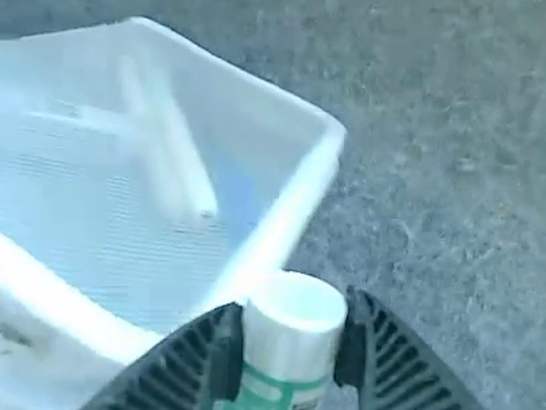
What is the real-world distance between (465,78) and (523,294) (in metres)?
0.12

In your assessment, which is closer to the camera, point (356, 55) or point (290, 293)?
point (290, 293)

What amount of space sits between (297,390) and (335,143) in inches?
7.64

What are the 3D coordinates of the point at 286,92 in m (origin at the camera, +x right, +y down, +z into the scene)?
(0.007, -0.060, 0.322)

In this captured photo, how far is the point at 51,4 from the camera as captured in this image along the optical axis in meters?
0.36

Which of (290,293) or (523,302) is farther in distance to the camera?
(523,302)

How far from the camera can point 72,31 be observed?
0.35 meters

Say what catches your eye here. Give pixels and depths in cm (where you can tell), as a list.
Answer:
- glue stick (271, 407): 12.3 cm
- white pen (173, 151)

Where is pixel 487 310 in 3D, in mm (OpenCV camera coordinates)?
(101, 50, 280)

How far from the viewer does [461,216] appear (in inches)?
11.59

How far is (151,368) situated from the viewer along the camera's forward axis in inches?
4.08

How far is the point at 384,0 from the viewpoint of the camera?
33.3cm

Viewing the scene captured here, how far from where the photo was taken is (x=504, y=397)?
0.27m

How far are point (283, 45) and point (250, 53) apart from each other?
0.063 ft

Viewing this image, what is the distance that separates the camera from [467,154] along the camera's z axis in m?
0.30

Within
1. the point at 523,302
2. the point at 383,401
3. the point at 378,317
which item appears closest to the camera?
the point at 383,401

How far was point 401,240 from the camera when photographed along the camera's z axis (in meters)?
0.29

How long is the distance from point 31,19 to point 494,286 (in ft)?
0.96
